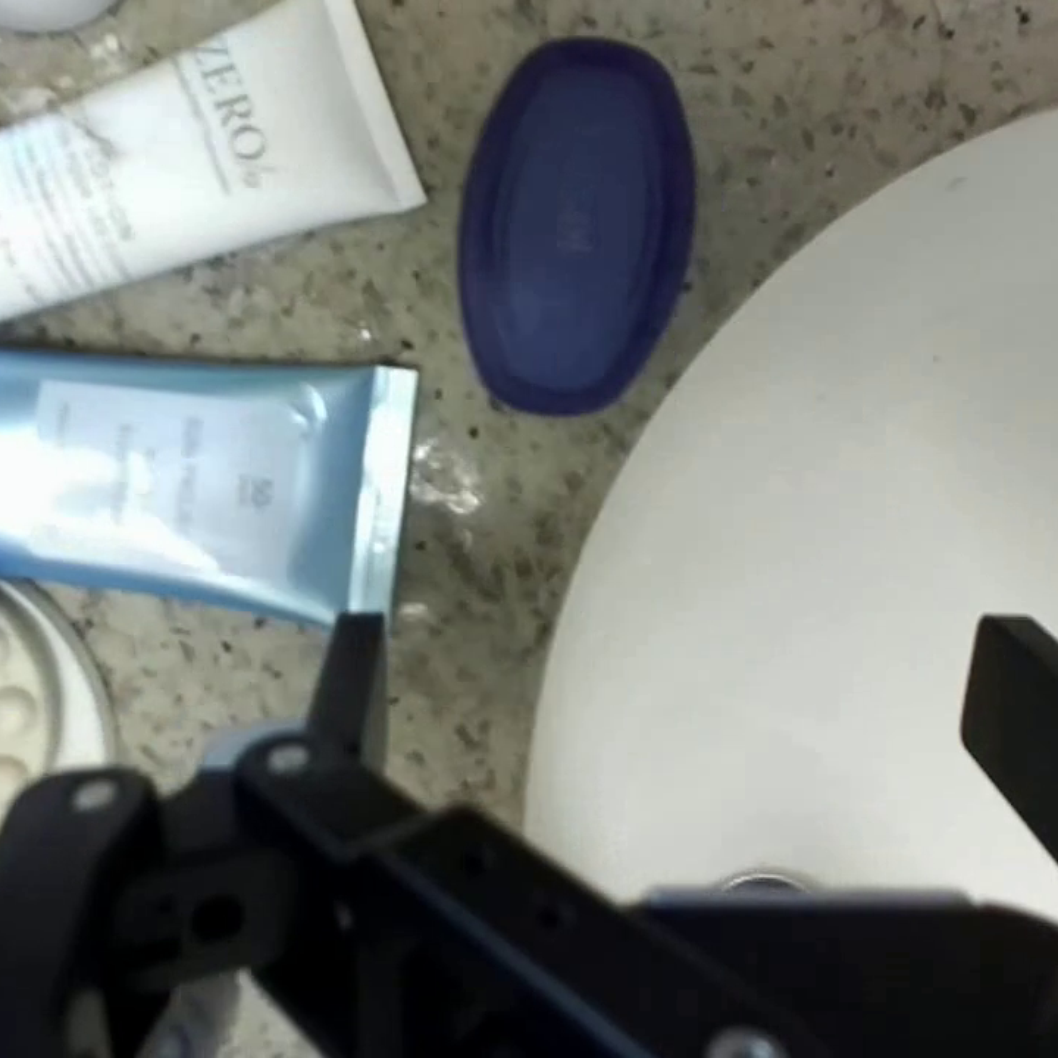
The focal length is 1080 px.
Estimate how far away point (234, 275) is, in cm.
21.6
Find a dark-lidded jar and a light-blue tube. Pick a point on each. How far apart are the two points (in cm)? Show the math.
Dark-lidded jar: at (575, 229), depth ≈ 15.8 cm
Light-blue tube: at (156, 476), depth ≈ 20.4 cm
Difference across the image ≈ 8.2 cm
Depth difference = 20.4 - 15.8 = 4.6 cm
Total distance = √(difference across the image² + depth difference²) = √(8.2² + 4.6²) = 9.4 cm
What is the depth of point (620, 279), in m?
0.16
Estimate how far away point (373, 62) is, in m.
0.20
